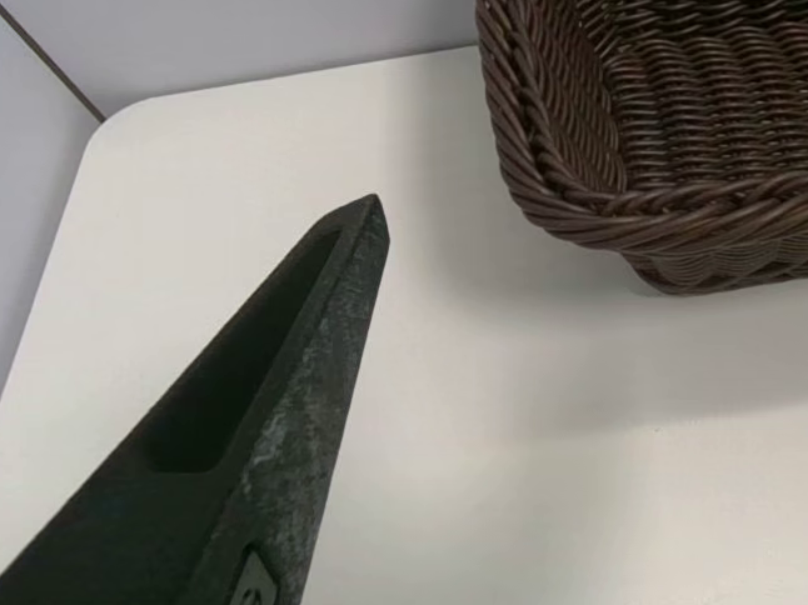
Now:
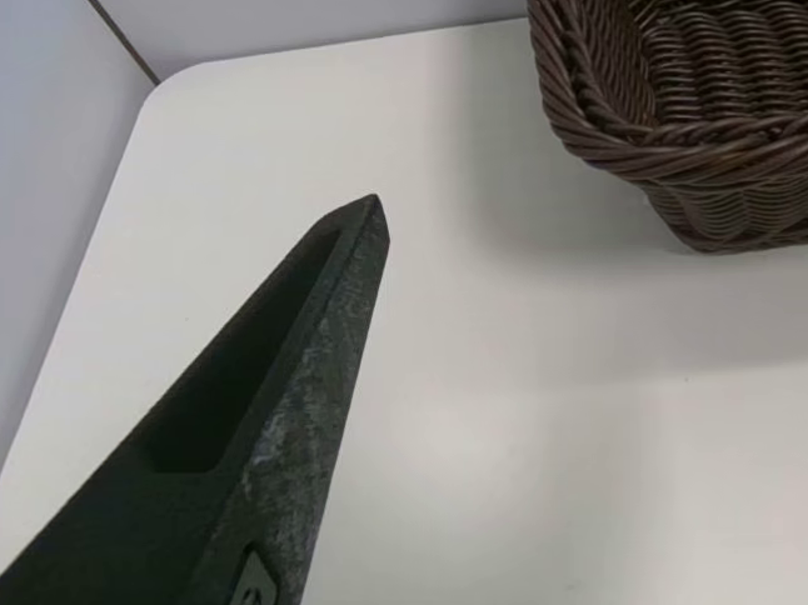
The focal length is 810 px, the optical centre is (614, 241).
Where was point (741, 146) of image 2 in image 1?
[706, 214]
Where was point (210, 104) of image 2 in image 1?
[157, 143]
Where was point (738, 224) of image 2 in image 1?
[706, 271]
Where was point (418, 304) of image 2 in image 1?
[381, 356]
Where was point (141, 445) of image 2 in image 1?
on the gripper
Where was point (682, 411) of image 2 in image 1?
[654, 464]
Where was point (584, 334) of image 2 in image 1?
[553, 384]
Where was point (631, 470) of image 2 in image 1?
[604, 527]
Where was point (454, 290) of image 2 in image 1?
[418, 340]
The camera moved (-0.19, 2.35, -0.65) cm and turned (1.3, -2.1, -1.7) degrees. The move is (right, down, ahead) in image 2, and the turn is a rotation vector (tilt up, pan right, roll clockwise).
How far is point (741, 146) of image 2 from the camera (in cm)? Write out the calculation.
Match in image 1: (706, 214)
Lens distortion: small
Corrected for the turn = (706, 214) rotated by (-1.3, 2.1, 1.7) degrees = (737, 235)
Parallax in y = 235 - 146 = 89 px
Pixels from centre = 235 - 241 = -6 px
Depth = (focal length * move down - pixels from centre * move ahead) / parallax = (810 * 2.35 - (-6) * (-0.65)) / 89 = (1903.5 - 3.9) / 89 = 1899.6 / 89 = 21.3 cm
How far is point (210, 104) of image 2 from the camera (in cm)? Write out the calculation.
Match in image 1: (157, 143)
Lens distortion: small
Corrected for the turn = (157, 143) rotated by (-1.3, 2.1, 1.7) degrees = (199, 151)
Parallax in y = 151 - 104 = 47 px
Pixels from centre = 151 - 241 = -90 px
Depth = (focal length * move down - pixels from centre * move ahead) / parallax = (810 * 2.35 - (-90) * (-0.65)) / 47 = (1903.5 - 58.5) / 47 = 1845 / 47 = 39.3 cm
